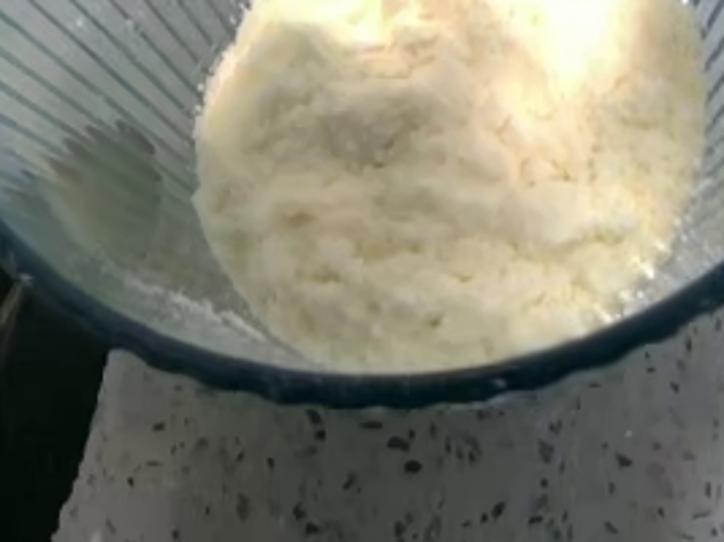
Between the point at (6, 44) and the point at (370, 280), the nearer to the camera turns out to be the point at (6, 44).
The depth of the point at (503, 529) is 0.157 meters.
From the look of it, the point at (353, 253) is 0.119 meters from the camera.
Measured point to point, the point at (397, 505) and the point at (370, 280) are 0.058 meters apart.
The distance between the camera and the point at (397, 505) comes out to 0.160 meters.
The camera is separated from the point at (115, 378) by 0.172 meters.
